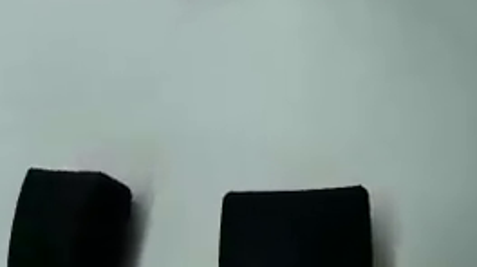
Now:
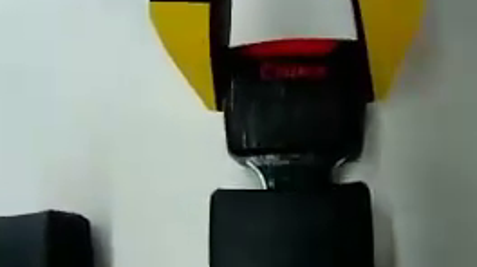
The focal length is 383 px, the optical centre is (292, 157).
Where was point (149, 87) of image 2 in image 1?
[208, 85]
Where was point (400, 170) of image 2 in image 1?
[427, 190]
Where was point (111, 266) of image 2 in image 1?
[142, 237]
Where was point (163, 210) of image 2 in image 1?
[202, 194]
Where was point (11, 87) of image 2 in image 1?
[77, 65]
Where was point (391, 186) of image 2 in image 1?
[417, 204]
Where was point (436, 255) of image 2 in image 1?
out of view
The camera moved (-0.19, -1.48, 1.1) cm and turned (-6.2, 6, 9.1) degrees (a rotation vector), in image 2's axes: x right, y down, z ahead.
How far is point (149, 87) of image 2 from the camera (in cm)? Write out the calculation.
Same point in image 1: (208, 85)
Lens distortion: too large to triangulate
Depth ≈ 16.4 cm
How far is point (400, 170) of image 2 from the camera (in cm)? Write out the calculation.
Same point in image 1: (427, 190)
Lens distortion: too large to triangulate
Depth ≈ 13.9 cm
